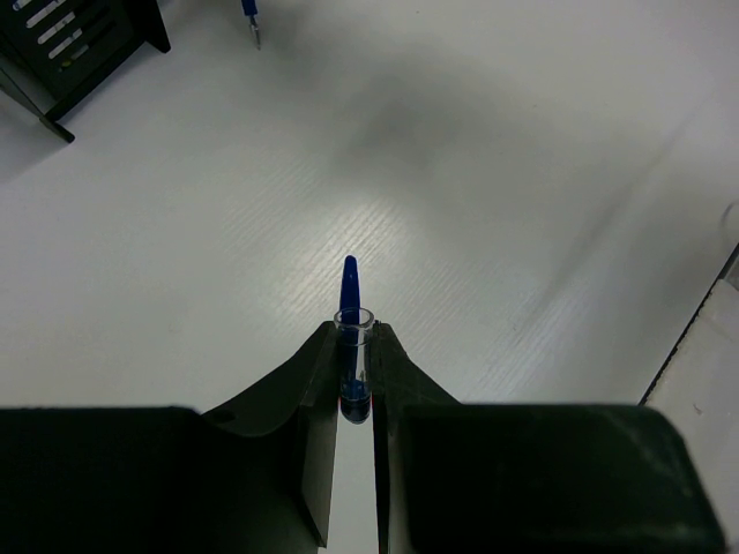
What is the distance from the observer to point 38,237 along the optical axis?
307 millimetres

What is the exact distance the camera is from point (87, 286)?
30.8 cm

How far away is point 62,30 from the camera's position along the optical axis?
271 millimetres

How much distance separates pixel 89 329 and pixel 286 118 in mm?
212

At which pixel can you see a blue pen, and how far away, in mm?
(350, 287), 135 mm

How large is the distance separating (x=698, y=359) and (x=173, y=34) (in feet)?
1.717

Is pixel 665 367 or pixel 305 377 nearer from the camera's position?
pixel 305 377

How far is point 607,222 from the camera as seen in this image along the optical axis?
16.14 inches

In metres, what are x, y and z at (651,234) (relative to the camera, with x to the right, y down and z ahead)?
(0.259, -0.040, 0.418)

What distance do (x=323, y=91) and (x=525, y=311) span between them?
247 millimetres

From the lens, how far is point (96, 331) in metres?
0.304

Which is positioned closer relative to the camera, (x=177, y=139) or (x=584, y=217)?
(x=177, y=139)

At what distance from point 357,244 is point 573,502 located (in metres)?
0.329

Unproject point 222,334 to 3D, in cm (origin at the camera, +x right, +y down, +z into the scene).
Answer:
(-10.8, 4.0, 32.1)

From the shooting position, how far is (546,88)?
42.4 centimetres

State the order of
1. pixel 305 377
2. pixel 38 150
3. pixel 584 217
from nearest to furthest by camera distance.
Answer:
1. pixel 305 377
2. pixel 38 150
3. pixel 584 217

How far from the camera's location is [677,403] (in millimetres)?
387

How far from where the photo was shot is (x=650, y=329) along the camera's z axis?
398 mm
